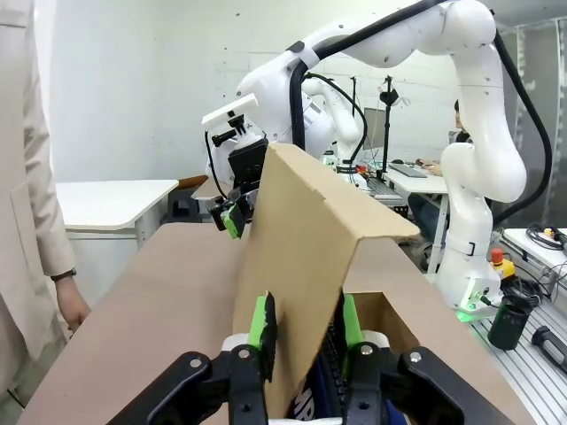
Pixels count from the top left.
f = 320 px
| the lid @ column 306, row 240 camera distance (cm) | 15 |
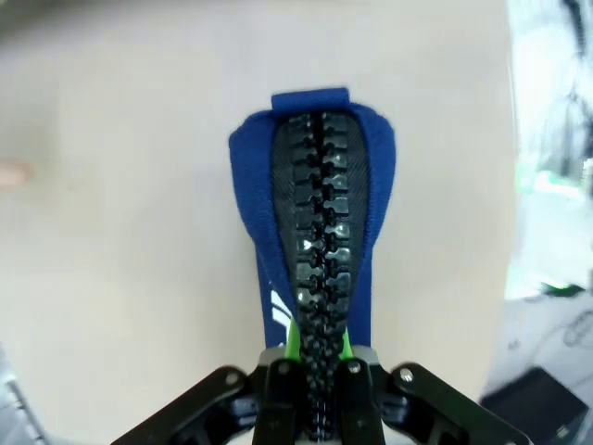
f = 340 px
| the pouch @ column 315, row 185 camera distance (cm) | 10 |
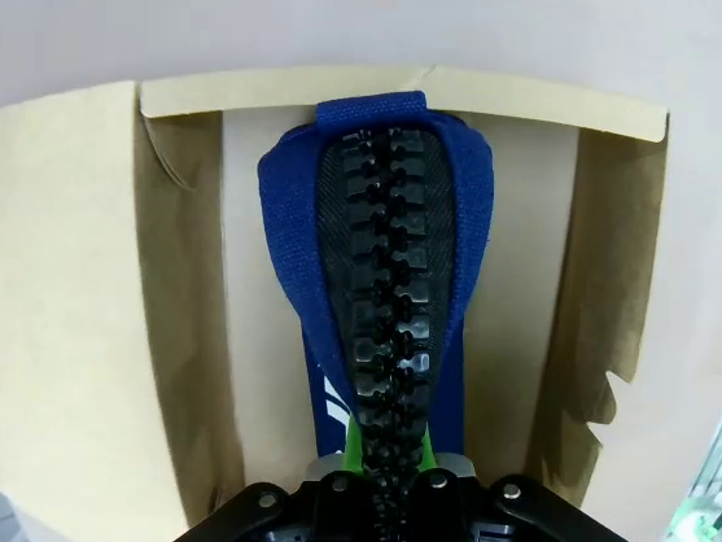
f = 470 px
| the box walls @ column 58, row 318 camera distance (cm) | 17 |
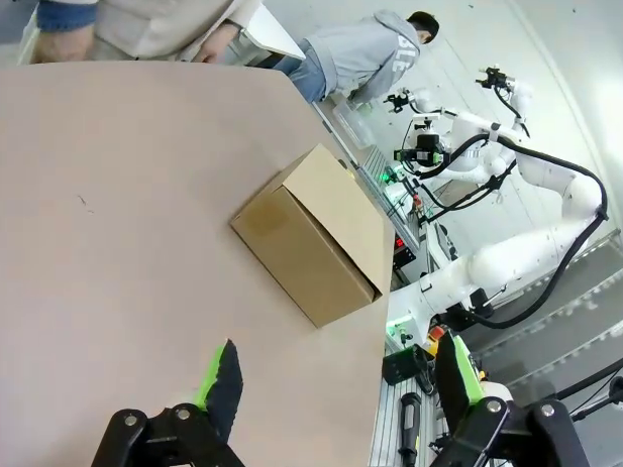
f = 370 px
| the surface at column 548, row 235 camera distance (cm) | 78 |
